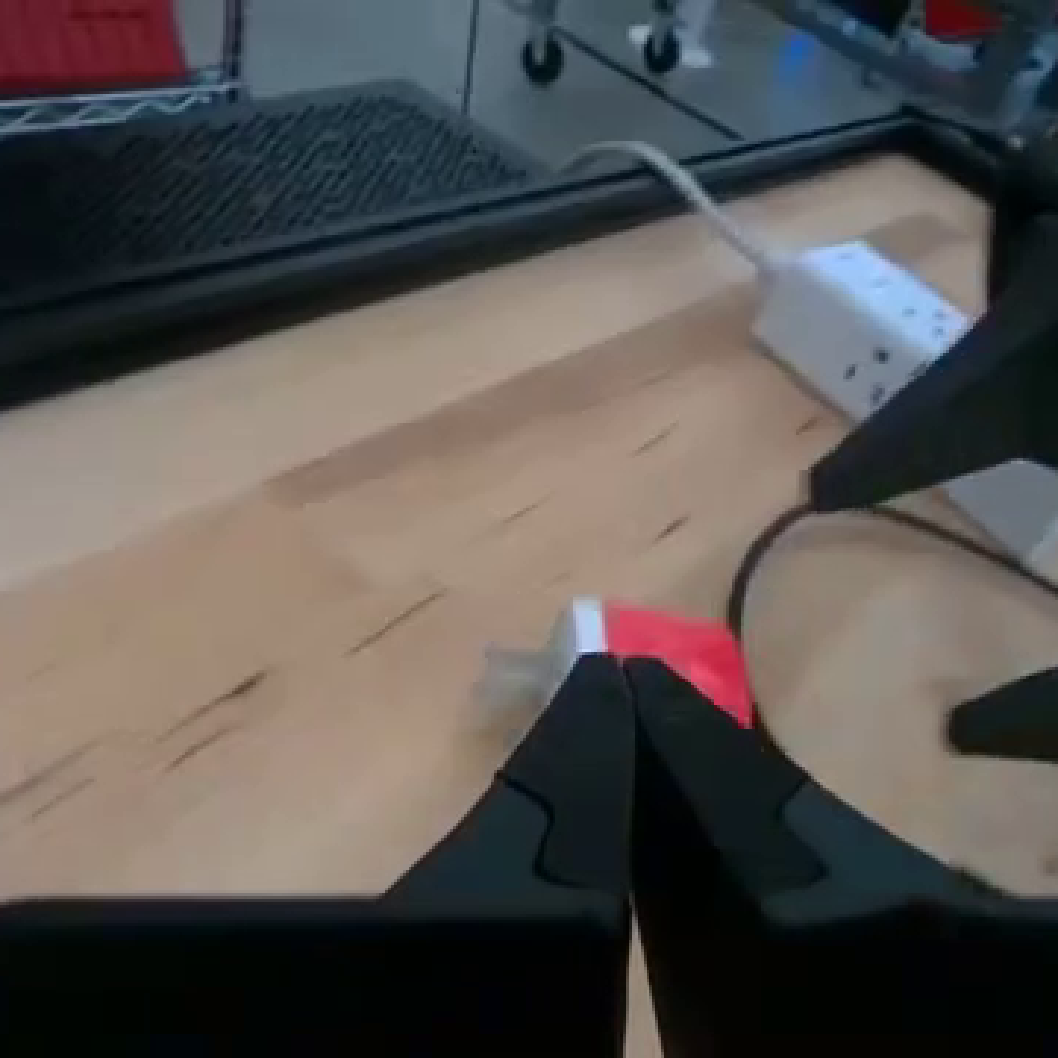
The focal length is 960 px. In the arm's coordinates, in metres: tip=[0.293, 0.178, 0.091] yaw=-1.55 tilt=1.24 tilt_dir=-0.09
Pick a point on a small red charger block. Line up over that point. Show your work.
Small red charger block: at (615, 630)
Going straight down, the gripper lands at: (434, 1036)
Error right in the image ≈ 0.025 m
Error up in the image ≈ 0.071 m
Image right, in the arm's axes = (cos(yaw), sin(yaw)) = (cos(-1.55), sin(-1.55)) = (0.021, -1.000)
Image up, in the arm's axes = (-sin(yaw), cos(yaw)) = (1.000, 0.021)
Move = error right · image right + error up · image up = 0.025 · (0.021, -1.000) + 0.071 · (1.000, 0.021) = (0.072, -0.024) m
Goal = tip + move = (0.293, 0.178) + (0.072, -0.024) = (0.365, 0.154) m
Length of the move = √(0.072² + (-0.024)²) = 0.076 m
Lined up before moving (within 0.02 m)? 0.076 ≥ 0.02, so no
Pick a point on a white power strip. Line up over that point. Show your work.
White power strip: at (856, 324)
Going straight down, the gripper lands at: (434, 1036)
Error right in the image ≈ 0.127 m
Error up in the image ≈ 0.244 m
Image right, in the arm's axes = (cos(yaw), sin(yaw)) = (cos(-1.55), sin(-1.55)) = (0.021, -1.000)
Image up, in the arm's axes = (-sin(yaw), cos(yaw)) = (1.000, 0.021)
Move = error right · image right + error up · image up = 0.127 · (0.021, -1.000) + 0.244 · (1.000, 0.021) = (0.247, -0.122) m
Goal = tip + move = (0.293, 0.178) + (0.247, -0.122) = (0.540, 0.056) m
Length of the move = √(0.247² + (-0.122)²) = 0.275 m
Lined up before moving (within 0.02 m)? 0.275 ≥ 0.02, so no
